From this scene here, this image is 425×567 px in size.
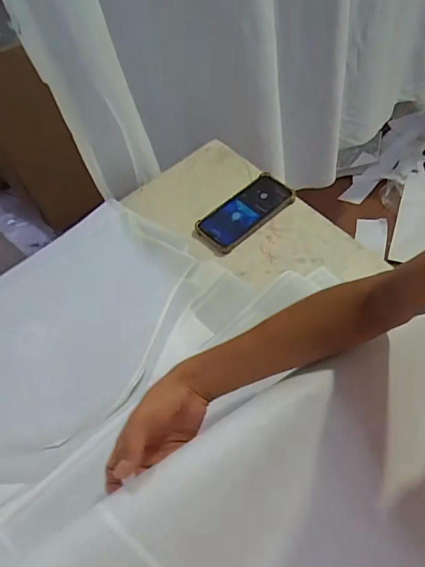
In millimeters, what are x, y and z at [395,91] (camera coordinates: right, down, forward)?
(602, -573, 1400)

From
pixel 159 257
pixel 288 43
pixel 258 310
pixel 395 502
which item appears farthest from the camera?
pixel 288 43

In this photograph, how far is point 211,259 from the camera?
2.233 feet

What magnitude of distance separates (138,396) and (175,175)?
0.43 m

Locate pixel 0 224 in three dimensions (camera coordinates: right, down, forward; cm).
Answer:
(-74.5, -16.0, 173.4)

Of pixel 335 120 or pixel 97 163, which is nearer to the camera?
pixel 97 163

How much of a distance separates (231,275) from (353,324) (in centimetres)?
28.0

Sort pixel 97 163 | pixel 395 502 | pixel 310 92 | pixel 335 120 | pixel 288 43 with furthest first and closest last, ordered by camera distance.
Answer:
pixel 335 120 → pixel 310 92 → pixel 288 43 → pixel 97 163 → pixel 395 502

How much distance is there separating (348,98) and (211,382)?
43.18 inches

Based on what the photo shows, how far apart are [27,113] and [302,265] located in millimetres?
693

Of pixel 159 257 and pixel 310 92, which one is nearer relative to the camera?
pixel 159 257

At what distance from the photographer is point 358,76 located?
1.24 meters

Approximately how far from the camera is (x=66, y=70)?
0.71 m

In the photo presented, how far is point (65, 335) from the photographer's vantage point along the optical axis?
648 mm

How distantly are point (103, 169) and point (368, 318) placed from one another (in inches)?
22.45

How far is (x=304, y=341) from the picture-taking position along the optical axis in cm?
41.7

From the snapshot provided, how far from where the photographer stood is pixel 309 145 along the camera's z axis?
1.25 m

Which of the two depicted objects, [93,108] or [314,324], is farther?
[93,108]

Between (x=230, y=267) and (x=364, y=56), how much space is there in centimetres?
86.4

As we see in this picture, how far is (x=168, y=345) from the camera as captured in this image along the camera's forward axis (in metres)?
0.60

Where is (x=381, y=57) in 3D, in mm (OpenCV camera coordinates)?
(489, -588, 1252)

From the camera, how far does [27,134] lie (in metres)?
1.10

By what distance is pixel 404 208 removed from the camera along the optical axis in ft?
5.57
